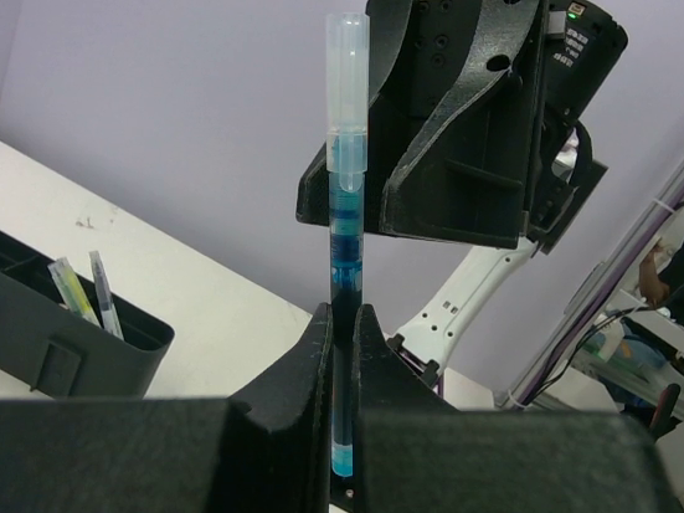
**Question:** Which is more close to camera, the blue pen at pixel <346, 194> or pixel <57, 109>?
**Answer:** the blue pen at pixel <346, 194>

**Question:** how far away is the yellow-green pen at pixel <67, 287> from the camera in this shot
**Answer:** ~0.425 m

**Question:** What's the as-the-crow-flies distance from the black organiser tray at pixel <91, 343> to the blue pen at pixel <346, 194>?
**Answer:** ~0.389 m

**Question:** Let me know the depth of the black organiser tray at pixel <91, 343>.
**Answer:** ~0.433 m

